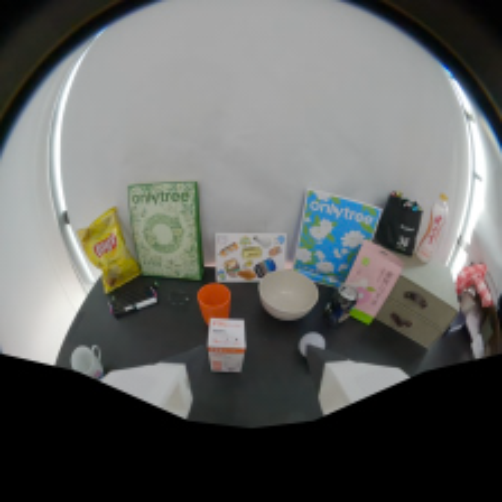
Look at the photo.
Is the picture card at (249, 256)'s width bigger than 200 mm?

no

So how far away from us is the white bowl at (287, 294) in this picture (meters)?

Looks like 0.534 m.

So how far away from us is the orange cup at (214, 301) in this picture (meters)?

Approximately 0.463 m.

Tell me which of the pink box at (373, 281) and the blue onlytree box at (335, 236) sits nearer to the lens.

The pink box is nearer the lens.

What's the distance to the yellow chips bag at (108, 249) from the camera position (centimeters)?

The camera is 47.0 cm from the yellow chips bag at (108, 249).

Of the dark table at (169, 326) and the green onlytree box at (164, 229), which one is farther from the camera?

That would be the green onlytree box.

